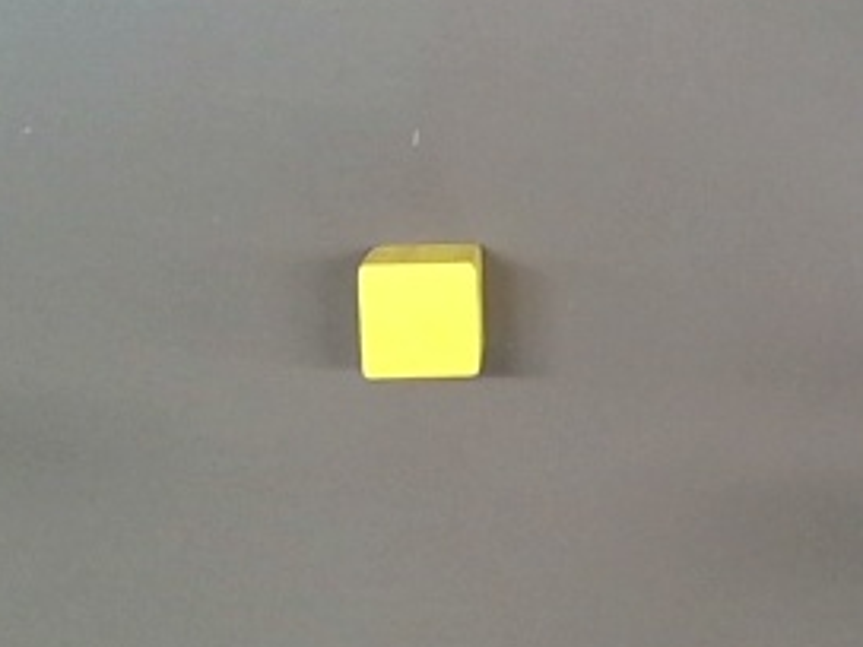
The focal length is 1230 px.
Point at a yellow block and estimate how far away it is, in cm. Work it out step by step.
Position in the image: (420, 293)
Endpoints: (421, 245), (421, 375)
Apparent span = 375 - 245 = 130 px
Actual span ≈ 5.5 cm
Distance from the camera = focal length * actual span / apparent span = 1230 * 5.5 / 130 = 52.0 cm
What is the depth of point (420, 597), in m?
0.59
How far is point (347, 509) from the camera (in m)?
0.58
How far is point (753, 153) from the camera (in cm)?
55.6
